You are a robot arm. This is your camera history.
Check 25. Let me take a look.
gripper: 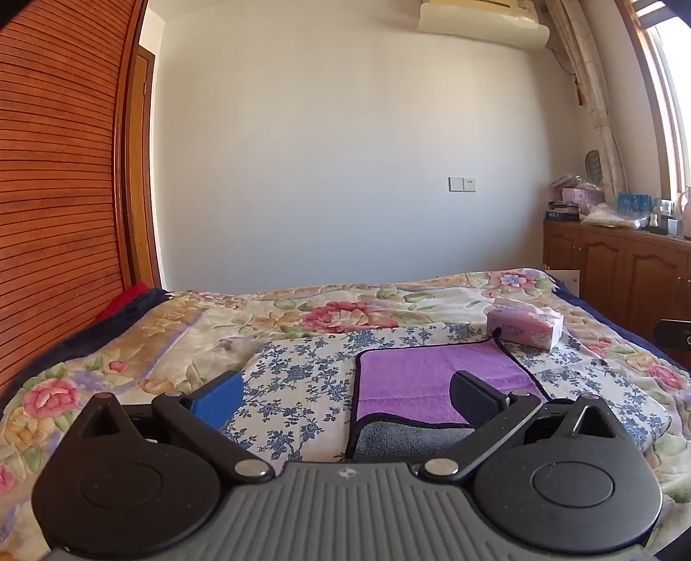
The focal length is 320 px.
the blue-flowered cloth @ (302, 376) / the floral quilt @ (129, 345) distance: 432 millimetres
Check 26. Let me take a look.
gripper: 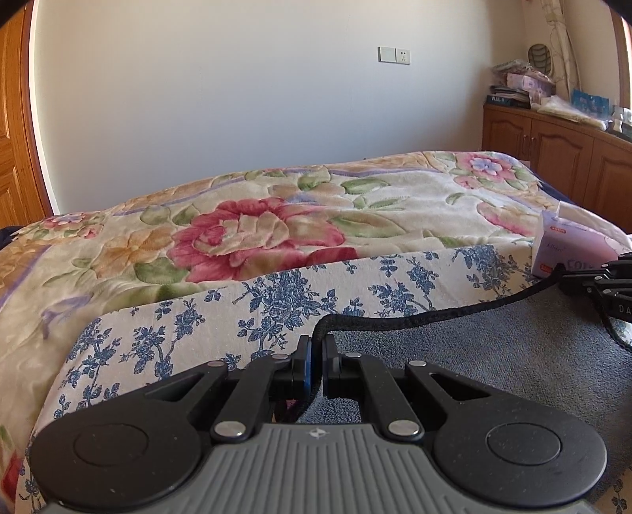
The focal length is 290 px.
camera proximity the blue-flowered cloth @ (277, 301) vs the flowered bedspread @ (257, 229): The blue-flowered cloth
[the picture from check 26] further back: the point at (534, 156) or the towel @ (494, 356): The point at (534, 156)
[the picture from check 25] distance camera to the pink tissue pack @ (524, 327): 559 millimetres
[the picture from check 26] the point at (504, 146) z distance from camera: 1229 millimetres
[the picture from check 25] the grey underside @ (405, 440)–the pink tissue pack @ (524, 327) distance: 387 millimetres
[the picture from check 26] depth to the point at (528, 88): 965 millimetres
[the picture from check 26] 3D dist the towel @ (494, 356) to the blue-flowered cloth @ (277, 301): 182 millimetres
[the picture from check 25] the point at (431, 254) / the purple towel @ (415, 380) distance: 1428 millimetres
